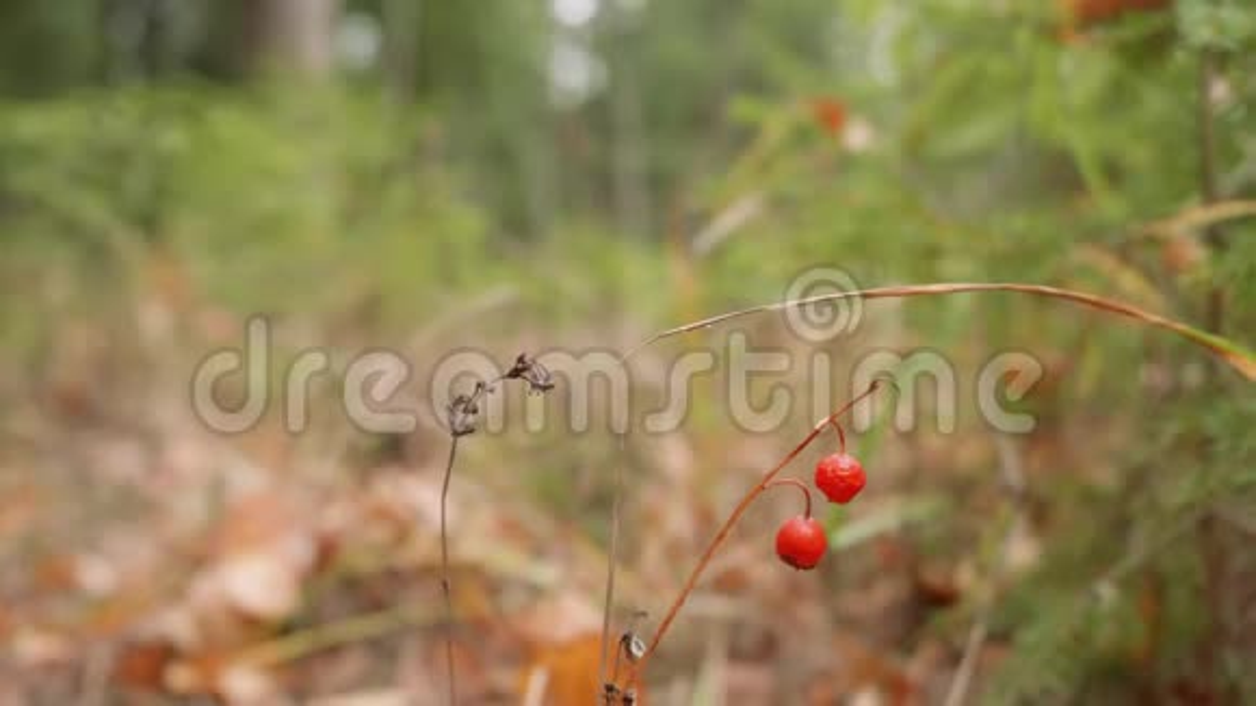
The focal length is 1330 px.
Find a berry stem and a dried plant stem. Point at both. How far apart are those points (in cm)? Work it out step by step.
Berry stem: pixel (730, 525), depth ~ 20.7 cm
Dried plant stem: pixel (997, 286), depth ~ 19.0 cm
Gap across the image ~ 5.2 cm
Depth gap = 20.7 - 19.0 = 1.7 cm
Distance = sqrt(gap across the image**2 + depth gap**2) = sqrt(5.2**2 + 1.7**2) = 5.5 cm
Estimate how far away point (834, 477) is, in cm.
21.0
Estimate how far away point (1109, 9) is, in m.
0.31
